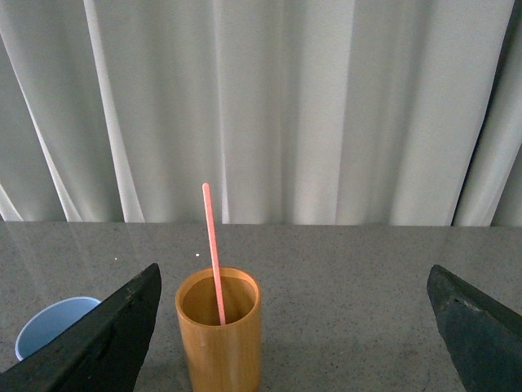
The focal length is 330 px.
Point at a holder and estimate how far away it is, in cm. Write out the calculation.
Location: (218, 338)
Opposite edges: (180, 329), (260, 329)
Apparent size = 260 - 180 = 80 px
Actual size ≈ 7.4 cm
Depth = focal length · actual size / apparent size = 330 · 7.4 / 80 = 30.5 cm
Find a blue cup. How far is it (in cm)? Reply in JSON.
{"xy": [49, 322], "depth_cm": 32.9}
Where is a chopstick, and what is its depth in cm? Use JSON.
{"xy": [214, 249], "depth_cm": 33.2}
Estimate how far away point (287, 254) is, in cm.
56.4
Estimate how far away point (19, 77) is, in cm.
50.1
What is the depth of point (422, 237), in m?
0.603
